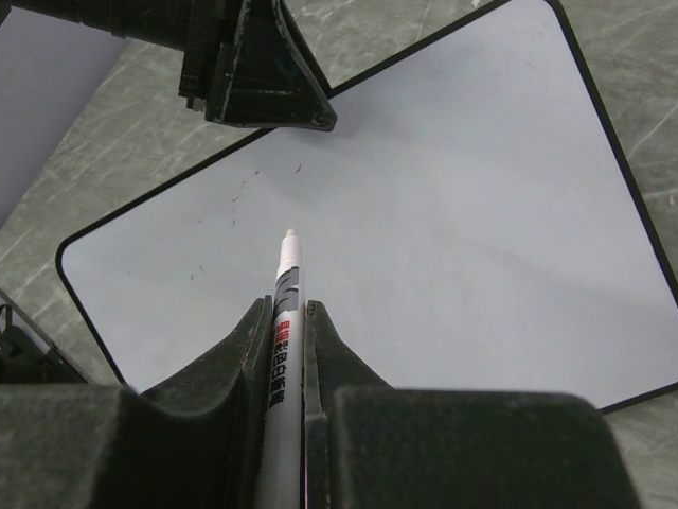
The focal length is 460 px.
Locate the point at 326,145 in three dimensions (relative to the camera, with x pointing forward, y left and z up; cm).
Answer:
(33.2, 0.9, 7.8)

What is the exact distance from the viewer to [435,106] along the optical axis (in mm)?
321

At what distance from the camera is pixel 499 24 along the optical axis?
30.6 centimetres

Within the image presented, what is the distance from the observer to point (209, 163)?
13.45 inches

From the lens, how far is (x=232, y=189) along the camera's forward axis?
0.344 meters

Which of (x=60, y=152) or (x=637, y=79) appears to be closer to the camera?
(x=637, y=79)

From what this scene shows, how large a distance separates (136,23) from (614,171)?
0.311 metres

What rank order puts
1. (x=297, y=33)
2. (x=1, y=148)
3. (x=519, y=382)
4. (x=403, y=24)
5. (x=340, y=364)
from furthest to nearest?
(x=1, y=148) > (x=403, y=24) > (x=519, y=382) > (x=297, y=33) > (x=340, y=364)

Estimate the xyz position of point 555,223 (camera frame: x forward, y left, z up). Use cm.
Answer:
(33.1, -15.1, 2.2)

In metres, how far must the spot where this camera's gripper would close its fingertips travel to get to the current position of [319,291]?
0.211

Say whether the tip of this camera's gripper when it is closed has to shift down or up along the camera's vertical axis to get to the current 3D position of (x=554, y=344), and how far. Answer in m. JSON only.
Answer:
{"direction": "down", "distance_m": 0.048}

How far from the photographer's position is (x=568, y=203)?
0.327 metres

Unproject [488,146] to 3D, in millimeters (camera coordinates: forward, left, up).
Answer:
(324, -103, 74)

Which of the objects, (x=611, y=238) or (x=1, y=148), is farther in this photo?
(x=1, y=148)

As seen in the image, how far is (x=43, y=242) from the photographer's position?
634 millimetres

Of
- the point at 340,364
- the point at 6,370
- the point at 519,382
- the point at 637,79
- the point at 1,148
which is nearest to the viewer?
the point at 340,364

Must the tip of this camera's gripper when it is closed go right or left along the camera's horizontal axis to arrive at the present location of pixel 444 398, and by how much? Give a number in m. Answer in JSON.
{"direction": "right", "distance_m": 0.024}

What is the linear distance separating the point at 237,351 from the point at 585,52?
20.58 inches

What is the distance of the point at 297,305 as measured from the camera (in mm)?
135

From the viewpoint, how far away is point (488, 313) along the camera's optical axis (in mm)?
349

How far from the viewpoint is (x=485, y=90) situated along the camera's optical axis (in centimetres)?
31.6

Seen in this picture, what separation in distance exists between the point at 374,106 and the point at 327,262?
0.118 meters

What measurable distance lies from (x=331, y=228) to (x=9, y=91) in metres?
0.600

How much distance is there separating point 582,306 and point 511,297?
0.162ft

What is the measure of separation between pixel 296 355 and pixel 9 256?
2.355 feet

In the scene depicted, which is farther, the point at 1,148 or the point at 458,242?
the point at 1,148

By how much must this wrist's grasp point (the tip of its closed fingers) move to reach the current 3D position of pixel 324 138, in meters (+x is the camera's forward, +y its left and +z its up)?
(0.183, -0.005, 0.102)
